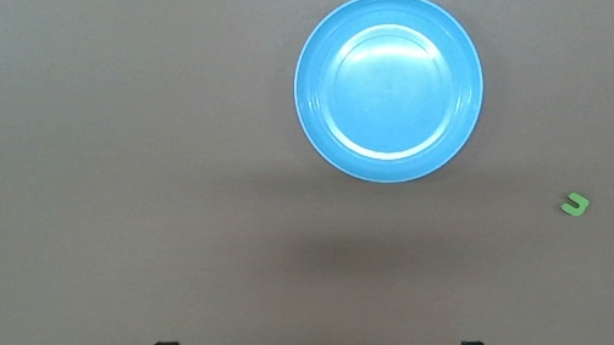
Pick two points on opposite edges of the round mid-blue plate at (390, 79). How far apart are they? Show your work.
Physical span ≈ 19.6 cm
Opposite edges: (294, 87), (482, 87)
Span in the image = 482 − 294 = 188 px
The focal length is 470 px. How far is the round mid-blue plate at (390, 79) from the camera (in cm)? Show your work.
Depth = focal length × physical span / span in the image = 470 × 19.6 / 188 = 49.0 cm
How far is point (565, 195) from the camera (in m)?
0.530
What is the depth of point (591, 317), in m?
0.556
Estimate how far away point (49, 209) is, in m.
0.571
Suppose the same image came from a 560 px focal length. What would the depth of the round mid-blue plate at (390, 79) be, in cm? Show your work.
Depth = focal length × physical span / span in the image = 560 × 19.6 / 188 = 58.4 cm
